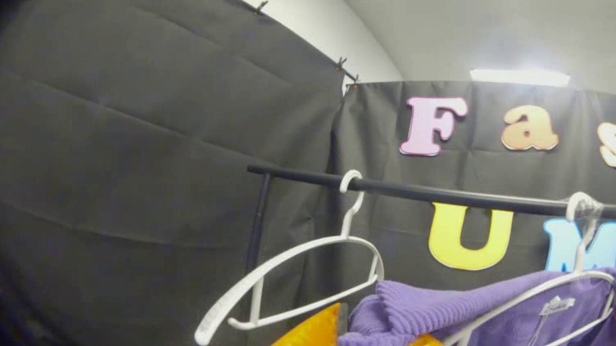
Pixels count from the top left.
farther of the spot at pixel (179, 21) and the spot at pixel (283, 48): spot at pixel (283, 48)
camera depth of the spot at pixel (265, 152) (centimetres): 101.1
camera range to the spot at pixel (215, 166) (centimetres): 87.0
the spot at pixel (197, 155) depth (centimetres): 82.6
